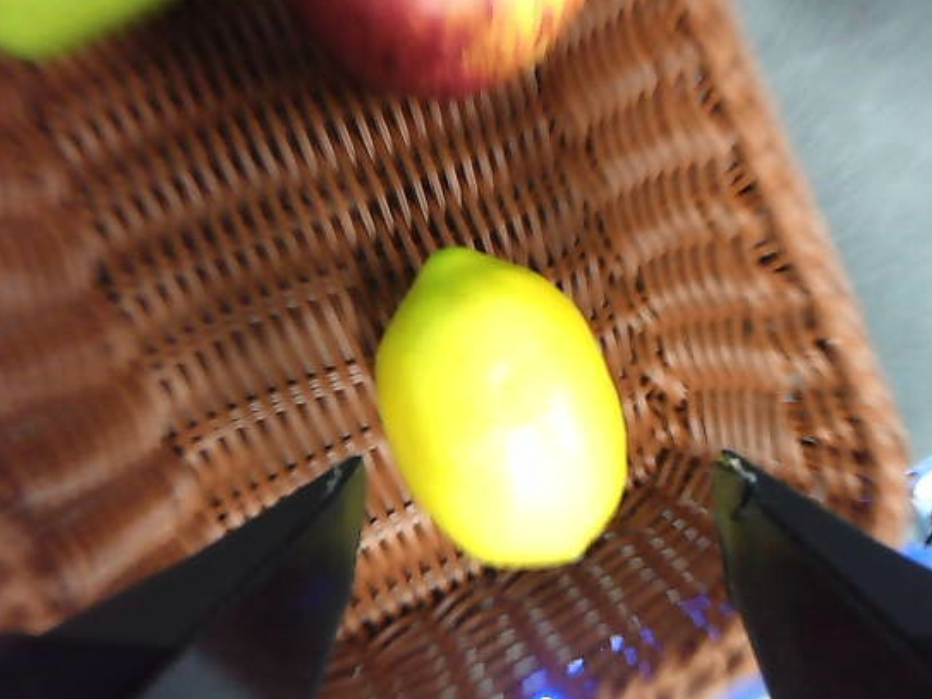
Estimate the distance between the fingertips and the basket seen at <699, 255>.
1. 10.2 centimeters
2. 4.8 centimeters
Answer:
1.
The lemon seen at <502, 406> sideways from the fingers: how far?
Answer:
0.9 centimeters to the left.
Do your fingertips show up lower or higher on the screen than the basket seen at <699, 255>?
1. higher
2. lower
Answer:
2.
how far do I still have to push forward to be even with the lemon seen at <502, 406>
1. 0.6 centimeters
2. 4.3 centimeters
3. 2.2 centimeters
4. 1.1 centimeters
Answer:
2.
